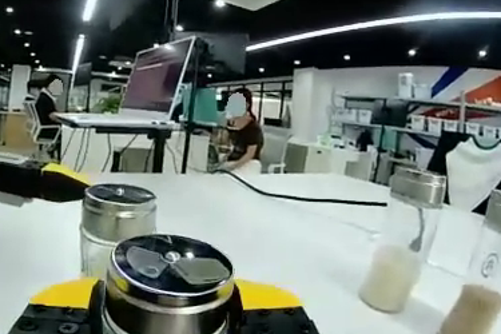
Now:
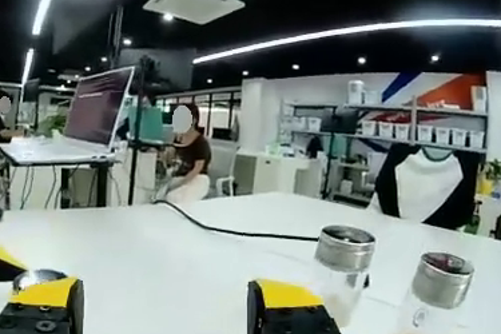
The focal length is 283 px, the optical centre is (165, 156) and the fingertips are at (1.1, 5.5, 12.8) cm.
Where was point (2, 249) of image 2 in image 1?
[64, 169]
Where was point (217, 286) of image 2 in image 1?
[278, 243]
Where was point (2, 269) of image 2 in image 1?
[64, 186]
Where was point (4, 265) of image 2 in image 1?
[68, 180]
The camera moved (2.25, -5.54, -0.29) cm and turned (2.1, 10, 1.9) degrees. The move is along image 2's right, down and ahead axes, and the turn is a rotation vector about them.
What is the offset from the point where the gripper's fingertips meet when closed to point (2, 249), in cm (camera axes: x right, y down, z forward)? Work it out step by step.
Match in image 1: (64, 169)
Lens distortion: too large to triangulate
Depth by eye ≈ 20.7 cm
Right of the camera ≈ -14.3 cm
Down from the camera ≈ 8.1 cm
Offset = (right, down, depth) - fingertips = (-14.3, 8.1, 20.7) - (1.1, 5.5, 12.8) = (-15.4, 2.6, 7.9) cm
Would the fingertips close on that exact spot? no
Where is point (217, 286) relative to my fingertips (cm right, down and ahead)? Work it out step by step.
Match in image 1: (278, 243)
Lens distortion: too large to triangulate
Depth by eye ≈ 33.7 cm
Right of the camera ≈ 6.7 cm
Down from the camera ≈ 17.0 cm
Offset = (right, down, depth) - fingertips = (6.7, 17.0, 33.7) - (1.1, 5.5, 12.8) = (5.6, 11.5, 20.9) cm
Would the fingertips close on that exact spot? no
